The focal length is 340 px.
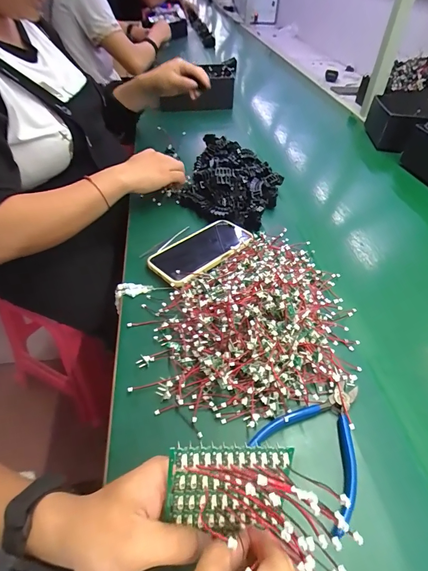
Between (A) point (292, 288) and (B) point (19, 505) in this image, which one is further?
(A) point (292, 288)

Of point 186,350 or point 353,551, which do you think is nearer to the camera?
point 186,350

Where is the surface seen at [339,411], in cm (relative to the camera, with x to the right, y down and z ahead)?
(13.3, 13.3, 35.6)

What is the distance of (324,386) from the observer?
1.233 feet

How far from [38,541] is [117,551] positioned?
58 mm

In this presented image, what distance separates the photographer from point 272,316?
406mm

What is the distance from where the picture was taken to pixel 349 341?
42.7 cm

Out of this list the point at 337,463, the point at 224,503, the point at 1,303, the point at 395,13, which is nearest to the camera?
the point at 224,503

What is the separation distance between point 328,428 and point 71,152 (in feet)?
2.192

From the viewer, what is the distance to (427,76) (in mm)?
1106

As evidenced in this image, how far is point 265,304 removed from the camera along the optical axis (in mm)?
397

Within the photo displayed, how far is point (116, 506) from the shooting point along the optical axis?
22.6cm

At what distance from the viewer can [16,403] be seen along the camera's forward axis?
1.129 meters

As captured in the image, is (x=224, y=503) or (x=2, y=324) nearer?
(x=224, y=503)

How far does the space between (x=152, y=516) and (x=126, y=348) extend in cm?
21.8

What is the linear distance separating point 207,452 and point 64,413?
3.753 feet

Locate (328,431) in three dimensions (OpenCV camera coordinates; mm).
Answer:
(121, 155, 357)

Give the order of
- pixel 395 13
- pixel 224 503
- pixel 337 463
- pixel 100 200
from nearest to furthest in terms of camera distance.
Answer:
pixel 224 503 < pixel 337 463 < pixel 100 200 < pixel 395 13

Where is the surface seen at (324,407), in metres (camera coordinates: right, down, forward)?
(0.118, 0.130, 0.359)

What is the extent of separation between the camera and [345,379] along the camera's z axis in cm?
38.1

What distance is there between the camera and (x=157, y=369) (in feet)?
1.297

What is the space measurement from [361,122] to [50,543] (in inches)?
50.08

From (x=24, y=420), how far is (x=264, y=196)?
1.100 metres
